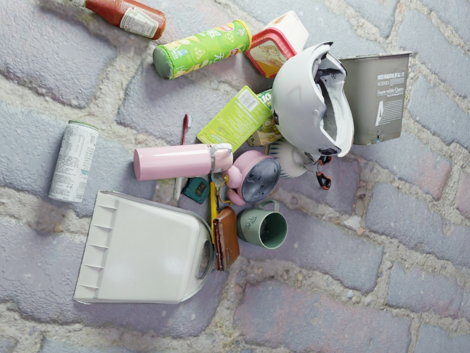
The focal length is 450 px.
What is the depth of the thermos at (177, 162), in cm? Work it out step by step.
Opposite edges: (133, 165), (233, 157)
Actual span across the line of sight ≈ 20.4 cm
Apparent span = sqrt((233 - 133)^2 + (165 - 157)^2) = 100 px
Depth = focal length * actual span / apparent span = 450 * 20.4 / 100 = 91.8 cm
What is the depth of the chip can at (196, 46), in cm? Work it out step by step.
Opposite edges: (154, 66), (251, 34)
Actual span across the line of sight ≈ 21.8 cm
Apparent span = sqrt((251 - 154)^2 + (66 - 34)^2) = 102 px
Depth = focal length * actual span / apparent span = 450 * 21.8 / 102 = 96.2 cm
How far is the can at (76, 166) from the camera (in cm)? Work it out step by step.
Opposite edges: (83, 123), (64, 201)
Actual span across the line of sight ≈ 14.8 cm
Apparent span = sqrt((83 - 64)^2 + (201 - 123)^2) = 80 px
Depth = focal length * actual span / apparent span = 450 * 14.8 / 80 = 83.2 cm
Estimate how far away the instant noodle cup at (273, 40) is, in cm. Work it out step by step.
Opposite edges: (253, 64), (303, 25)
Actual span across the line of sight ≈ 15.0 cm
Apparent span = sqrt((303 - 253)^2 + (64 - 25)^2) = 63 px
Depth = focal length * actual span / apparent span = 450 * 15.0 / 63 = 107.1 cm
